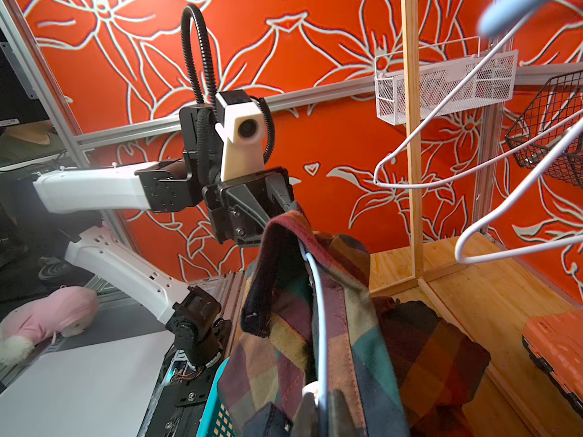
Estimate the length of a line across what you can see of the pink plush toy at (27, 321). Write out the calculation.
Physical size ≈ 10.1 cm
Edges: (19, 306), (38, 343)
Size in the image = √((38 − 19)² + (343 − 306)²) = 42 px
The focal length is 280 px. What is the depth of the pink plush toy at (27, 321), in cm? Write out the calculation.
Depth = focal length × physical size ÷ size in the image = 280 × 10.1 ÷ 42 = 67.3 cm
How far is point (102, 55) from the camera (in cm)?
61.3
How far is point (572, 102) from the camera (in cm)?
52.0
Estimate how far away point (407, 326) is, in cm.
36.6
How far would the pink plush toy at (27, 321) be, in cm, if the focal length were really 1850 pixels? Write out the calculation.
Depth = focal length × physical size ÷ size in the image = 1850 × 10.1 ÷ 42 = 444.9 cm
